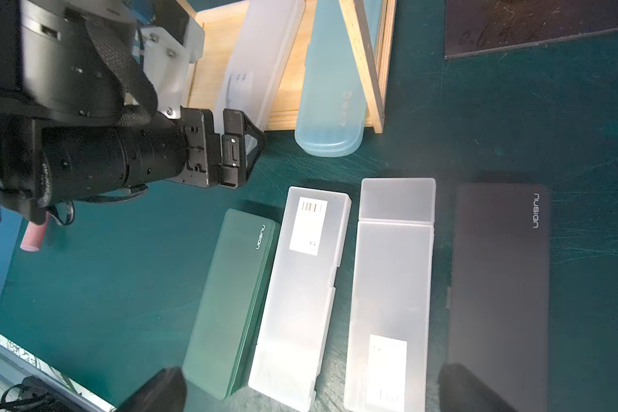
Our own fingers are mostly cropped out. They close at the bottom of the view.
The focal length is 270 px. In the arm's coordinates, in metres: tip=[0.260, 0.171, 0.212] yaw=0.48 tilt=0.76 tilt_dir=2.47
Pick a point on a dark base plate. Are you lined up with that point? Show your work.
Dark base plate: pixel (527, 25)
Where the gripper would land if it went straight down: (375, 332)
Error right in the image: about 0.161 m
Error up in the image: about 0.277 m
Image right, in the arm's axes = (cos(yaw), sin(yaw)) = (cos(0.48), sin(0.48)) = (0.887, 0.462)
Image up, in the arm's axes = (-sin(yaw), cos(yaw)) = (-0.462, 0.887)
Move = error right * image right + error up * image up = 0.161 * (0.887, 0.462) + 0.277 * (-0.462, 0.887) = (0.015, 0.320) m
New position = tip + move = (0.260, 0.171) + (0.015, 0.320) = (0.275, 0.491) m
Distance to move = sqrt(0.015^2 + 0.320^2) = 0.320 m
Lined up (within 0.02 m)? 0.320 >= 0.02, so no
